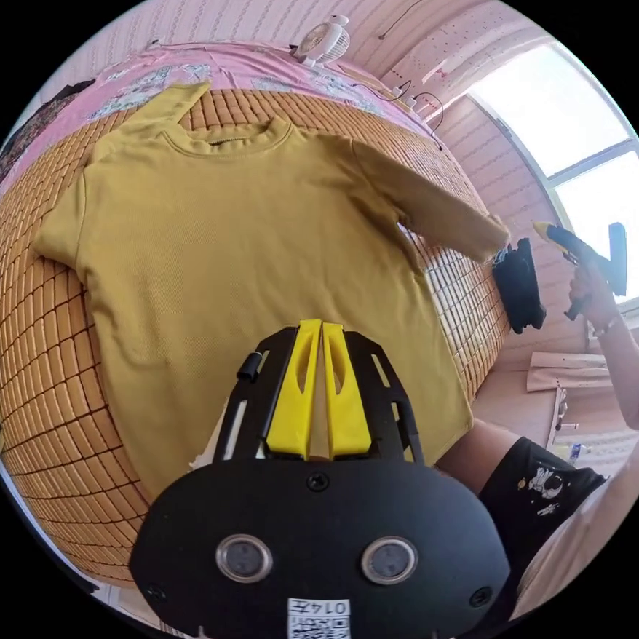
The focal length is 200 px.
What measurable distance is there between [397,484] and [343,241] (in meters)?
0.247

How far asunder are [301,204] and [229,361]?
201 millimetres

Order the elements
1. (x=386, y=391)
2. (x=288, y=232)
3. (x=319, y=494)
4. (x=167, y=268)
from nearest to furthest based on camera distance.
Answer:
1. (x=319, y=494)
2. (x=386, y=391)
3. (x=167, y=268)
4. (x=288, y=232)

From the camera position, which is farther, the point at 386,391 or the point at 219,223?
the point at 219,223

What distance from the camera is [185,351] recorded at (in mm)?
152

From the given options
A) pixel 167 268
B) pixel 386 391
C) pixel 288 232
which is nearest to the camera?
pixel 386 391

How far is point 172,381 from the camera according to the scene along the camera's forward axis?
14.2cm

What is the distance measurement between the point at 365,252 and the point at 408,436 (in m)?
0.233

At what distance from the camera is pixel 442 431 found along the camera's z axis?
255 millimetres

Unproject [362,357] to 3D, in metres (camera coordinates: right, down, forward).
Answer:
(0.020, 0.018, 0.095)

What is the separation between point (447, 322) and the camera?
1.041 feet

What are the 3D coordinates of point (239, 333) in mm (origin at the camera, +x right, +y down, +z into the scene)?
(-72, 13, 175)

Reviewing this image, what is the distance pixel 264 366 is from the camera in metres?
0.088

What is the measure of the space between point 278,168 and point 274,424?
29.6 centimetres

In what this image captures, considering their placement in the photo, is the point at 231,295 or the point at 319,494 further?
the point at 231,295

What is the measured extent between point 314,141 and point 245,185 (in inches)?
6.56

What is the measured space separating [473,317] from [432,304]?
6.95 inches

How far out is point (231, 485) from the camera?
43 mm

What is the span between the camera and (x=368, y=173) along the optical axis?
0.271 m

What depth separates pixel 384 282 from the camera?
256 millimetres

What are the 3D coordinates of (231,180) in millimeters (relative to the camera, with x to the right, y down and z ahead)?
(-107, -166, 200)

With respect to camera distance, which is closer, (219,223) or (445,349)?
(219,223)

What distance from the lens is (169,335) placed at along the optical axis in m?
0.147
